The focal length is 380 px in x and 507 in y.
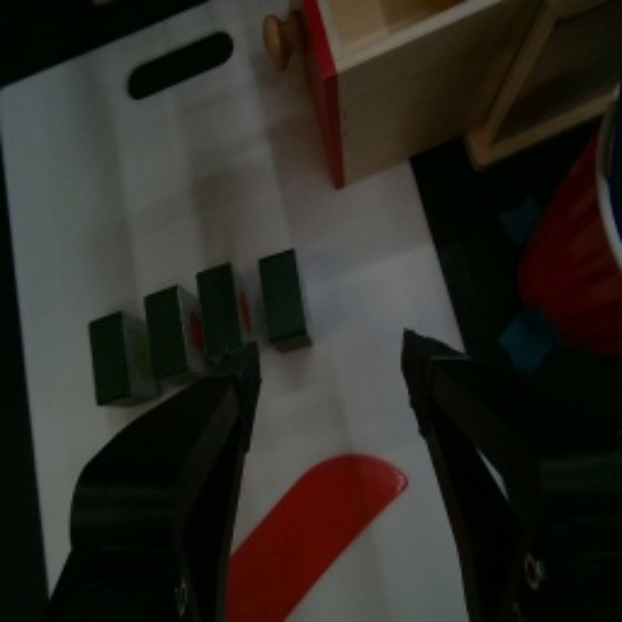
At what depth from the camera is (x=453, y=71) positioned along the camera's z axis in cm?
17.8

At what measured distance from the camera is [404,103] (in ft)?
0.611

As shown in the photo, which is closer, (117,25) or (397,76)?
(397,76)

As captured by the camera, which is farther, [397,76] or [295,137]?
[295,137]

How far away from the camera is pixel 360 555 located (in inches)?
8.44

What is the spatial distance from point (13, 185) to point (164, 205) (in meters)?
0.108

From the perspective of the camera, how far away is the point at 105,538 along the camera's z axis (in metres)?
0.069

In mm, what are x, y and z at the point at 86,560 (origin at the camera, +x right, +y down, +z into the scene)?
(-42, 34, 69)

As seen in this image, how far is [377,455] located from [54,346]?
20.9 cm

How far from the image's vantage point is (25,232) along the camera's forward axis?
25.3cm

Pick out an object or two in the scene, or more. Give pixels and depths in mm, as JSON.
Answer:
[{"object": "white cutting board", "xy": [100, 222], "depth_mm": 250}, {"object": "sushi roll", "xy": [219, 307], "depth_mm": 194}, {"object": "red knife", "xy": [317, 523], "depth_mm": 217}]

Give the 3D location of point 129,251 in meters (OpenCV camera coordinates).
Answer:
(-0.120, -0.029, 0.246)

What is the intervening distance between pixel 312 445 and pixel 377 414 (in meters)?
0.041

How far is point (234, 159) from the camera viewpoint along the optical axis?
25.0 centimetres

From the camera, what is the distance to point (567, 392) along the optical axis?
22.0cm

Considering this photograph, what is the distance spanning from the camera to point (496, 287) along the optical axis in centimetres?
22.8

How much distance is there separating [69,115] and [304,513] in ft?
0.837

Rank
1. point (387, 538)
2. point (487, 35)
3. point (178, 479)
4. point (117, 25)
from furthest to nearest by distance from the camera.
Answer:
point (117, 25), point (387, 538), point (487, 35), point (178, 479)
